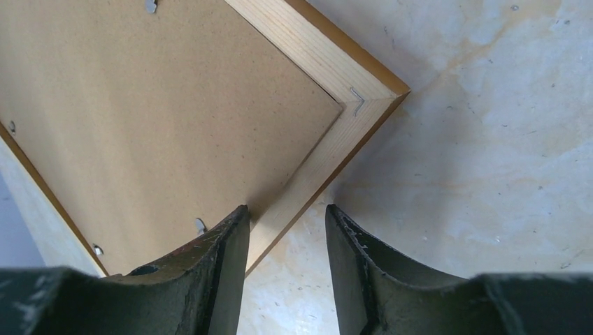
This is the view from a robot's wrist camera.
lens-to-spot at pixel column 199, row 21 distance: 140 mm
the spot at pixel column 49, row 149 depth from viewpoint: 307 mm
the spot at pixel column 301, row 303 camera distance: 182 mm
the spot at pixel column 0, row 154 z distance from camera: 447 mm
